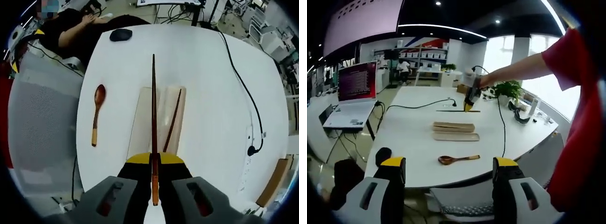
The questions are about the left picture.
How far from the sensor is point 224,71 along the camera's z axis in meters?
0.262

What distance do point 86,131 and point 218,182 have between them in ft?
1.434

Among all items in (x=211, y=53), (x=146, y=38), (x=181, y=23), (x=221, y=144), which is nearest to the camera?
(x=221, y=144)

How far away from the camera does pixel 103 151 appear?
0.845 feet

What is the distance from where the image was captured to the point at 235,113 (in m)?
0.236

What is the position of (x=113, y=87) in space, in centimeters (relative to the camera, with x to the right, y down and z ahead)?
(-10.7, -7.2, 28.7)

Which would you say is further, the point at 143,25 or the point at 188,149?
the point at 143,25

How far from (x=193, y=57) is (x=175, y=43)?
0.085 m

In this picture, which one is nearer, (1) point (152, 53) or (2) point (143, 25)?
(1) point (152, 53)

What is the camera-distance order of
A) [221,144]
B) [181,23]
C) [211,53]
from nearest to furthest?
[221,144] < [211,53] < [181,23]

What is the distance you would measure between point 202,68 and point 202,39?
155 mm

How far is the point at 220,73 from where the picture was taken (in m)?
0.263

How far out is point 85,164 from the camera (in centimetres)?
25.5

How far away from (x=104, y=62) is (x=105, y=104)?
0.161 metres

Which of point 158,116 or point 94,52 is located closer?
point 158,116

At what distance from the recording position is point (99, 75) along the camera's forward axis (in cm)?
30.1

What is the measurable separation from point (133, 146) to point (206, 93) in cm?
24.4

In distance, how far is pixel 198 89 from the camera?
0.261 m

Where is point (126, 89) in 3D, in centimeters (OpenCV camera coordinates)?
(-6.3, -6.2, 28.1)

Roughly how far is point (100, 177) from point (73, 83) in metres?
0.329

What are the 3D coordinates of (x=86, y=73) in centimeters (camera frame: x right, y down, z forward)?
(-23.6, -14.3, 31.2)

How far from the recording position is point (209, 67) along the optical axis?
26.9cm

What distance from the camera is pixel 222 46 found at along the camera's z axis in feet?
0.919
